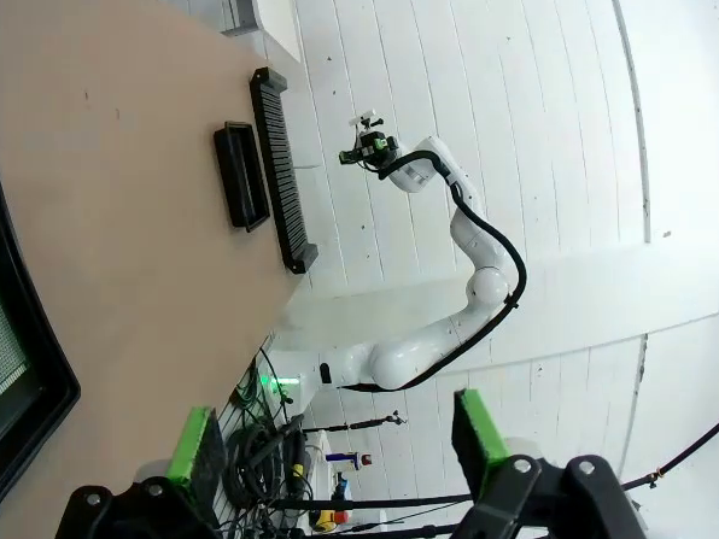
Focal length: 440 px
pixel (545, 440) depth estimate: 239.8 cm
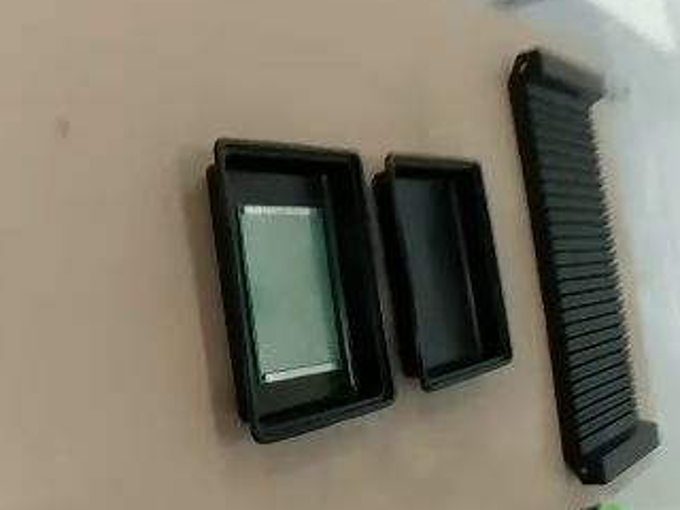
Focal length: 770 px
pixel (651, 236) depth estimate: 188.2 cm
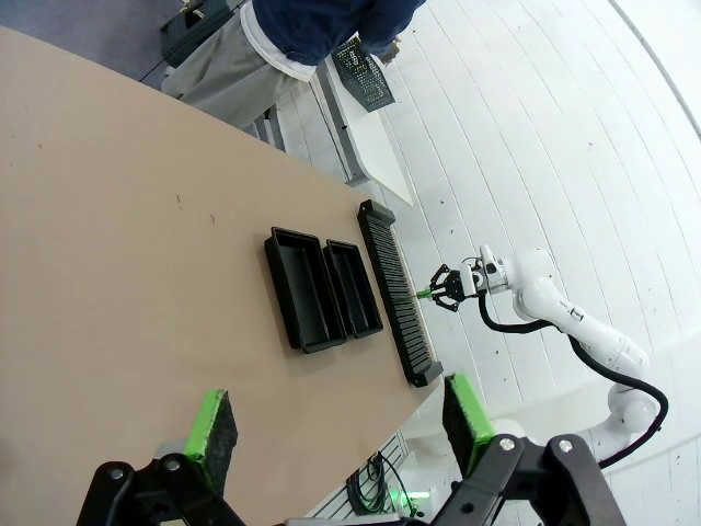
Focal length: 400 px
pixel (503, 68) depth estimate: 193.2 cm
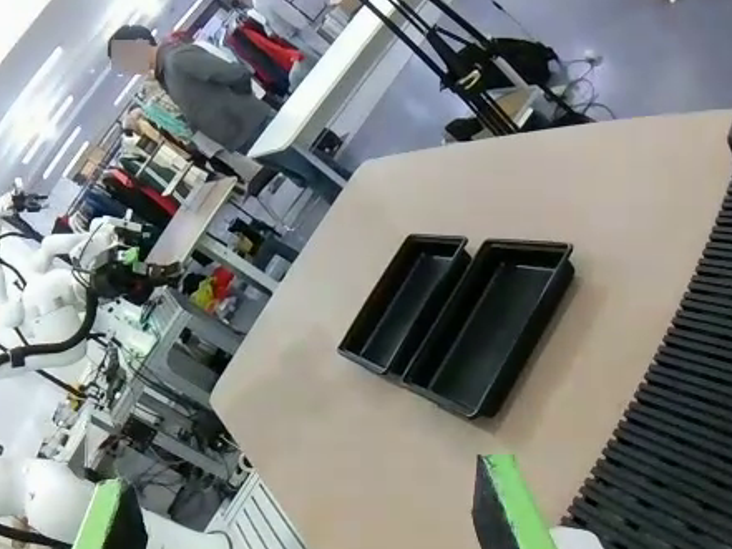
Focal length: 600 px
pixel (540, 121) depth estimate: 223.5 cm
